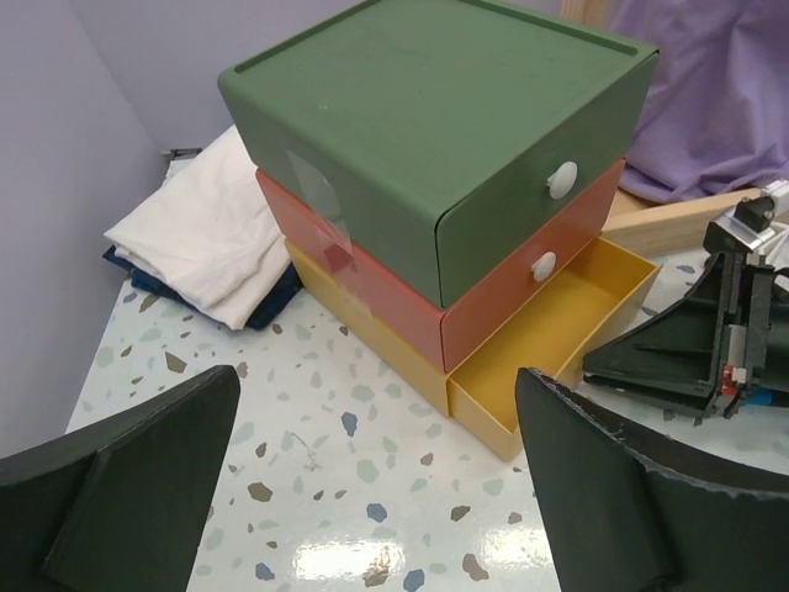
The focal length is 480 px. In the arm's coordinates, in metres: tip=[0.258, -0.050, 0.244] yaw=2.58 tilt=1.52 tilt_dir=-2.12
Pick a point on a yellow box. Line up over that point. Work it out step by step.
Yellow box: at (593, 299)
Where the gripper would land: (431, 546)
Error right in the picture ~ 0.155 m
Error up in the picture ~ 0.197 m
Picture right, in the arm's axes = (cos(yaw), sin(yaw)) = (cos(2.58), sin(2.58)) = (-0.846, 0.533)
Picture up, in the arm's axes = (-sin(yaw), cos(yaw)) = (-0.533, -0.846)
Move = error right * picture right + error up * picture up = 0.155 * (-0.846, 0.533) + 0.197 * (-0.533, -0.846) = (-0.236, -0.084) m
Target = tip + move = (0.258, -0.050) + (-0.236, -0.084) = (0.022, -0.134) m
Length of the move = sqrt((-0.236)**2 + (-0.084)**2) = 0.251 m
Lined up to begin with (within 0.02 m)? 0.251 >= 0.02, so no
